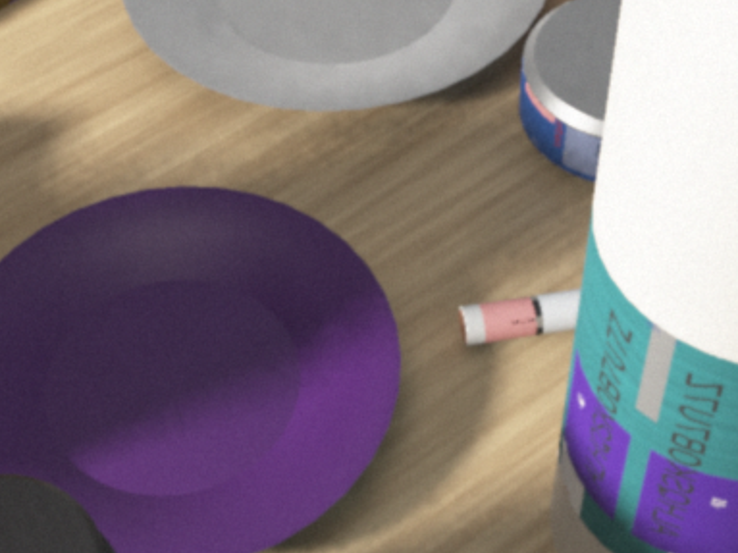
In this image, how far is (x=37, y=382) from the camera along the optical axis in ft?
1.765

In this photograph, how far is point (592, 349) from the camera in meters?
0.405

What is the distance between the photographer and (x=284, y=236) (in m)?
0.566

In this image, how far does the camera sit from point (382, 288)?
0.568 meters

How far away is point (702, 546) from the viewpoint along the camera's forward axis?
0.427 m
